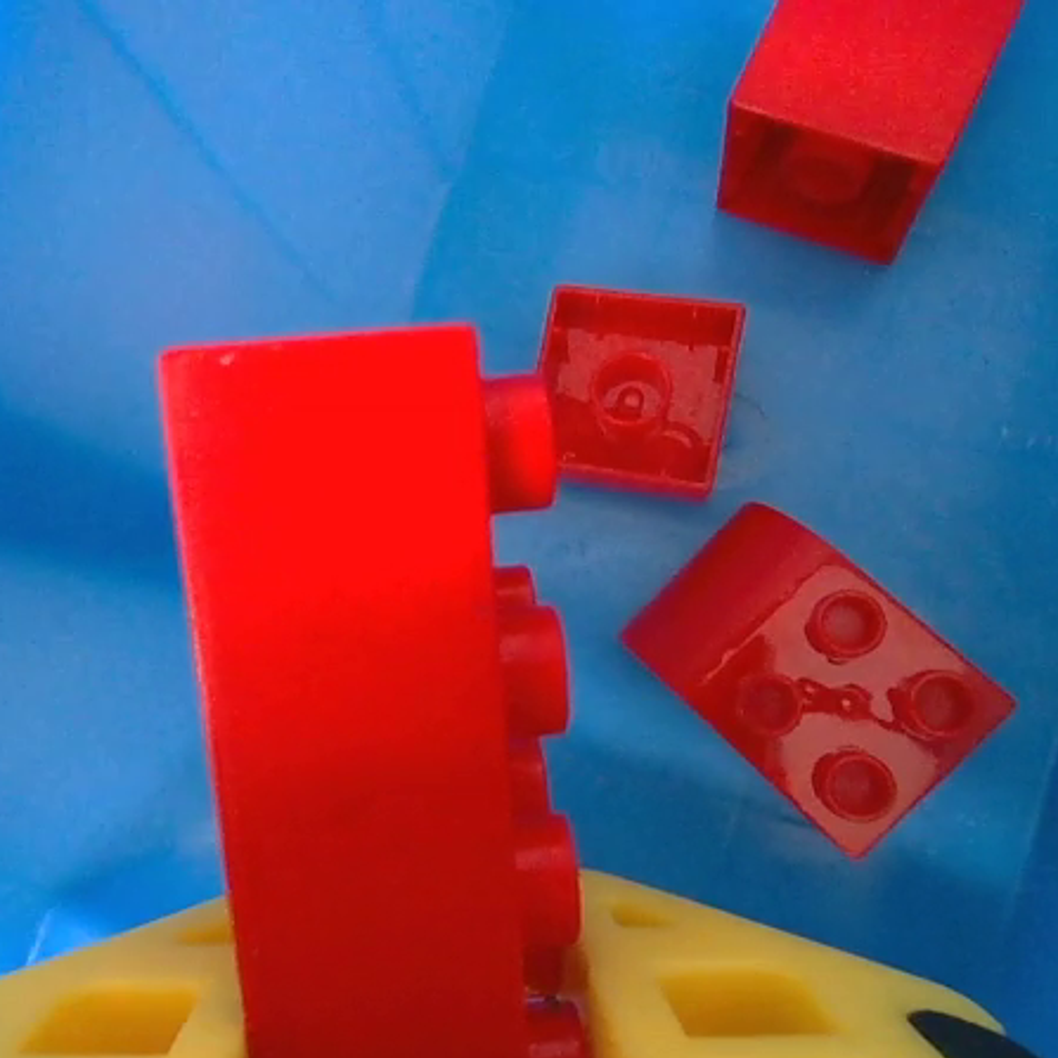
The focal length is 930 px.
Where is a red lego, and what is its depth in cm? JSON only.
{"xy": [853, 708], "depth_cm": 13.2}
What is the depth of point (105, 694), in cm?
12.0
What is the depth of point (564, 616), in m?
0.164
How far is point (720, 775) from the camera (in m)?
0.154
